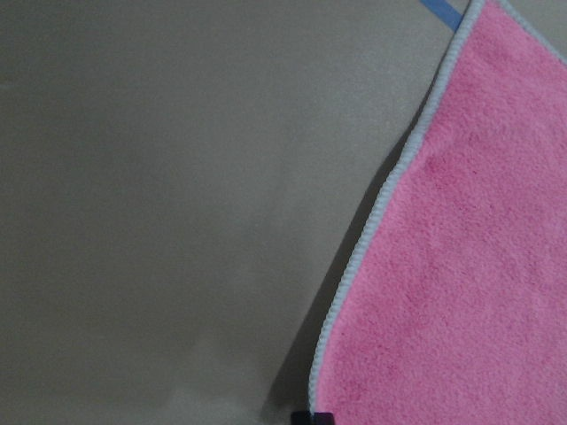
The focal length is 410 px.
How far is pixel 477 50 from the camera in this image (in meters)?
0.206

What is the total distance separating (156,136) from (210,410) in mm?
109

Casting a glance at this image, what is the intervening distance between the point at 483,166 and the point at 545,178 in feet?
0.138

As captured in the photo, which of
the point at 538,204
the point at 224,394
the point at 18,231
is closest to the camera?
the point at 18,231

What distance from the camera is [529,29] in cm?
21.9

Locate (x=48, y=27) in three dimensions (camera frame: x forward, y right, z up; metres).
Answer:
(0.146, -0.084, 0.067)

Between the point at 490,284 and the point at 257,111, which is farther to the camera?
the point at 490,284

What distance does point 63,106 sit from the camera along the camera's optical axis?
147 mm

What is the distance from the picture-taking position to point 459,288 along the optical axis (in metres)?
0.197

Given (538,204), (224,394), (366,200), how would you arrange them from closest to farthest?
(224,394), (366,200), (538,204)

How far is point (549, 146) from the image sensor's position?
8.68 inches

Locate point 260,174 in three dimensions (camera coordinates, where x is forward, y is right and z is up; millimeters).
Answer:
(170, -10, 16)

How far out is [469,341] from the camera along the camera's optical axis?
0.197 metres

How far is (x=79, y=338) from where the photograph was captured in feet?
0.484

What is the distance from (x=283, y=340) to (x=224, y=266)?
4.0 cm

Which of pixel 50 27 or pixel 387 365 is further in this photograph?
pixel 387 365

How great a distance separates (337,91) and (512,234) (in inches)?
4.55

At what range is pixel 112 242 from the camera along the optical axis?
152 mm

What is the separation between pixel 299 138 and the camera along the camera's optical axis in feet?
0.578

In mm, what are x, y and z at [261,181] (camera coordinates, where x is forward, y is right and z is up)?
(170, -9, 13)

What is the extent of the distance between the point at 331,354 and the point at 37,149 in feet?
0.451

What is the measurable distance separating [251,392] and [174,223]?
75mm

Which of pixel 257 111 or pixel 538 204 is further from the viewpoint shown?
pixel 538 204
